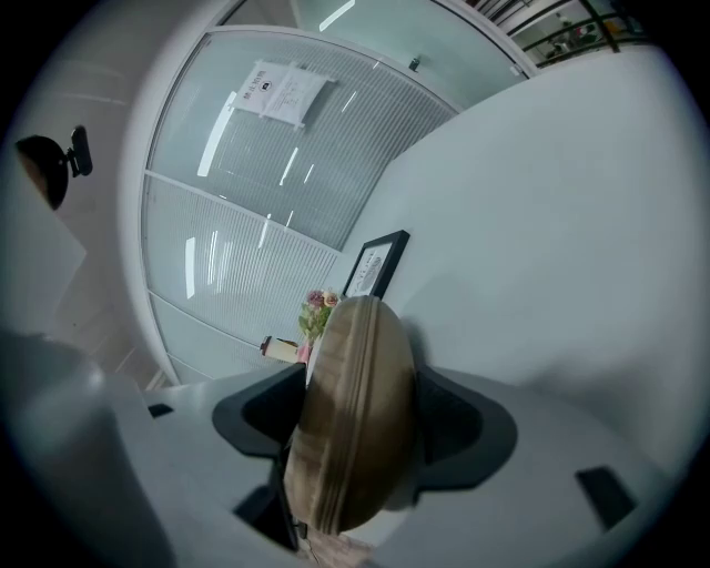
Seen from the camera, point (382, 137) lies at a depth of 69.1 centimeters.
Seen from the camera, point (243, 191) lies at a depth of 76.2 centimeters.
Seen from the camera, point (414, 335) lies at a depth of 13.8 centimeters.
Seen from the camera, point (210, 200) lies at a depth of 74.8 centimeters.
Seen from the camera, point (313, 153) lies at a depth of 71.3 centimeters.
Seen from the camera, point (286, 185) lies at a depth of 77.8 centimeters.
